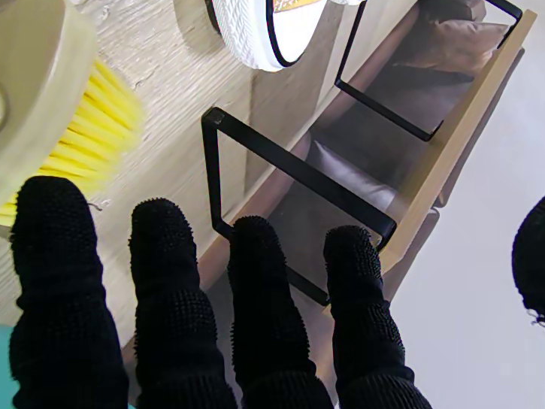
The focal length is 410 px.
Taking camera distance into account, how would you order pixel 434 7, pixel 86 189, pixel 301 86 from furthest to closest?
pixel 434 7 > pixel 301 86 > pixel 86 189

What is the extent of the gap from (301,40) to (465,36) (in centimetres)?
57.8

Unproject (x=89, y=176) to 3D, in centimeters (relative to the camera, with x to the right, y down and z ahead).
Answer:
(-8.2, -1.2, 18.3)

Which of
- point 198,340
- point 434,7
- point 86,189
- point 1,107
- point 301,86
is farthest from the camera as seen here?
point 434,7

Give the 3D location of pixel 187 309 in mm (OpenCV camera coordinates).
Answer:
(-20, 25, 97)

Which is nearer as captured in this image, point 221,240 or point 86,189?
point 86,189

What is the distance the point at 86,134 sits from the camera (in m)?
0.17

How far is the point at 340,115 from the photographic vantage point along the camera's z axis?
603 mm

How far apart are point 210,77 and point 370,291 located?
0.652 feet

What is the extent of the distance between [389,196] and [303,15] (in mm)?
363

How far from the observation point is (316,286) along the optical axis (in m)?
0.45

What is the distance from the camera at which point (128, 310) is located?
37.5 centimetres

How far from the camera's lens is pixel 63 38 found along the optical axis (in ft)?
0.40

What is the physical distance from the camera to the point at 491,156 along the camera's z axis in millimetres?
586

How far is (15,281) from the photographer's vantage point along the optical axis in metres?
0.21

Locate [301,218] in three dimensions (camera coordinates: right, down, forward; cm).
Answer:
(3.8, 1.8, 53.3)

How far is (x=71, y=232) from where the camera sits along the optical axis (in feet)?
0.30

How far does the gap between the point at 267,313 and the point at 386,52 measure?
64.0 centimetres

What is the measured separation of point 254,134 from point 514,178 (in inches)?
17.58

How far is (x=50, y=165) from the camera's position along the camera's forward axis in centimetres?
15.4

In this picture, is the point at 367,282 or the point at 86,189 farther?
the point at 86,189

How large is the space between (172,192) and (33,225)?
0.752 feet

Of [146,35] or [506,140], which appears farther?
[506,140]
